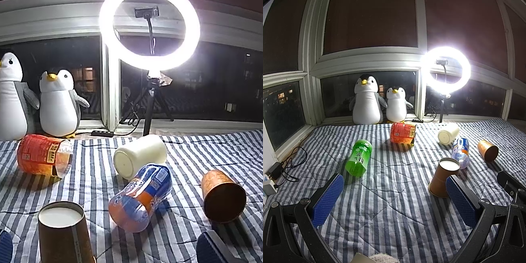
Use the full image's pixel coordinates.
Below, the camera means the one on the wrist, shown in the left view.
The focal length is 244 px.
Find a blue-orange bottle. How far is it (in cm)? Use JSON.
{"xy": [140, 198], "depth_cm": 33.4}
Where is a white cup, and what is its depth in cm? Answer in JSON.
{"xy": [140, 154], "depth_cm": 45.7}
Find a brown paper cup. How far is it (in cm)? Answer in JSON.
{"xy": [66, 244], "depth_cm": 24.7}
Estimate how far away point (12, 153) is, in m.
0.60
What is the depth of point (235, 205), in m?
0.34
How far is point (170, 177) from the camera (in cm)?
39.9
